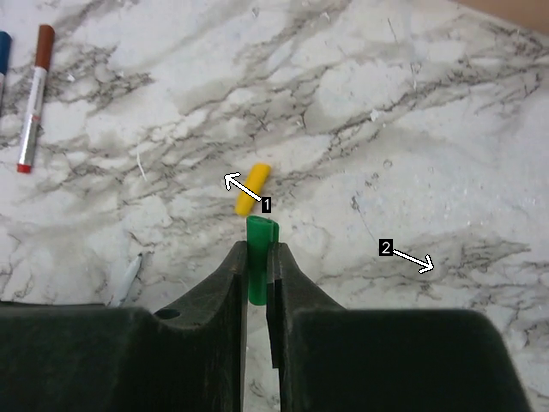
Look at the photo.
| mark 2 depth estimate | 22.1 centimetres |
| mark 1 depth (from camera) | 26.4 centimetres |
